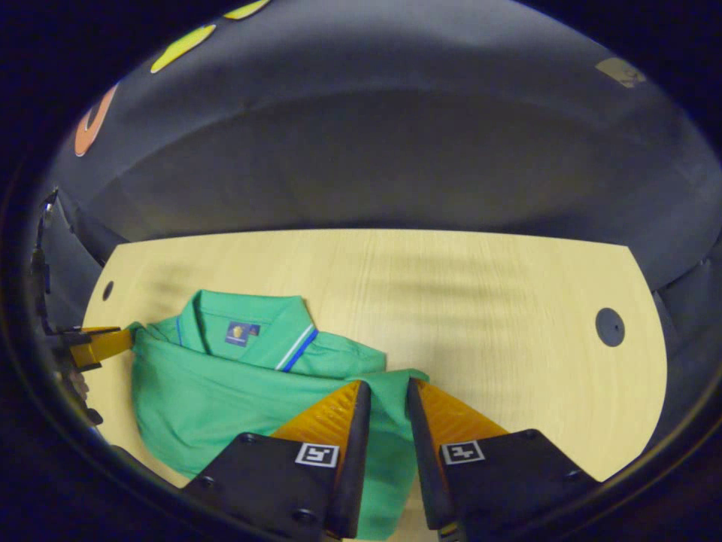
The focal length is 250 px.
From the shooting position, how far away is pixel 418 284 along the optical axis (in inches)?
9.60

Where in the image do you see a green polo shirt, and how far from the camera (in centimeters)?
(216, 391), 17.2 centimeters

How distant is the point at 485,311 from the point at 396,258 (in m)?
0.118

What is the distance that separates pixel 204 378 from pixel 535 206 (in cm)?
43.2

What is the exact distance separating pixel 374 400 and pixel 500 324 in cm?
15.1

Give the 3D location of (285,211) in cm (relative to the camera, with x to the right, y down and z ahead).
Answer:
(-10.0, -8.8, 29.7)

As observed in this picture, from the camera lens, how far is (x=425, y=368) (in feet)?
0.613

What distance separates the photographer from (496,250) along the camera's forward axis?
261mm

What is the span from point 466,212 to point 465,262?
0.232 feet

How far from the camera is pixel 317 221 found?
1.019 feet

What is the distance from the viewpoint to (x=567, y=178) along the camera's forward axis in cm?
17.7

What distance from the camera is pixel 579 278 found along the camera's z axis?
0.700 ft

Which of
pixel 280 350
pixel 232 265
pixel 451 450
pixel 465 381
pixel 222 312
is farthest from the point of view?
pixel 232 265

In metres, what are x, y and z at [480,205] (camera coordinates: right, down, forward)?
(0.140, -0.089, 0.250)

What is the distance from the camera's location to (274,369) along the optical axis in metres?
0.190

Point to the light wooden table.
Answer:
(502, 316)

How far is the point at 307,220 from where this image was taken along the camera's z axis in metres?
0.310

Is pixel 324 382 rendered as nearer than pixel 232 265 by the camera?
Yes

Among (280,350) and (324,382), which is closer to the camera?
(324,382)
